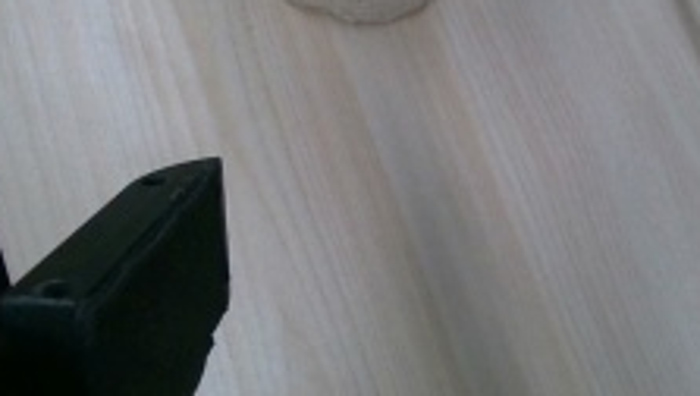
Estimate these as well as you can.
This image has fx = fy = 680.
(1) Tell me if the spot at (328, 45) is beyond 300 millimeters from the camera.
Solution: no
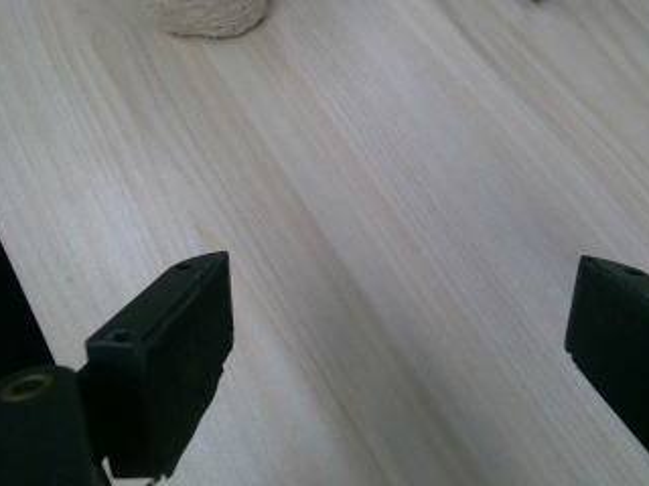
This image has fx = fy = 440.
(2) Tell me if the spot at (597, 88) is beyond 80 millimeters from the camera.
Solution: yes
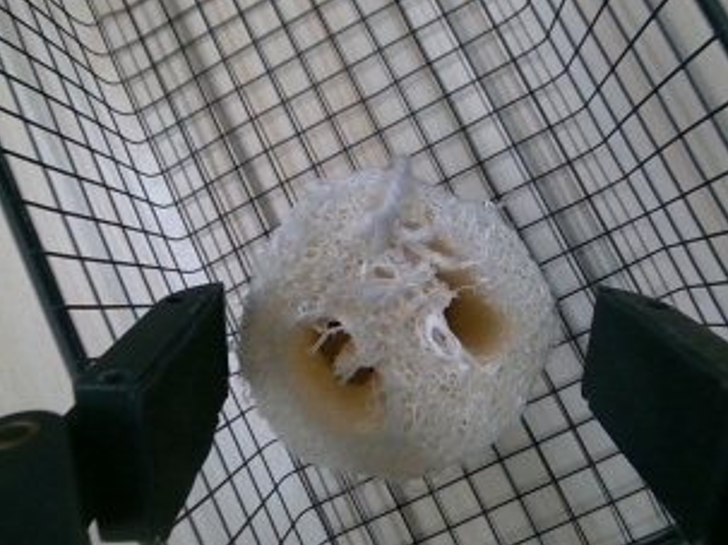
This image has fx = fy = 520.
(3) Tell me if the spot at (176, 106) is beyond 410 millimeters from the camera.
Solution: no
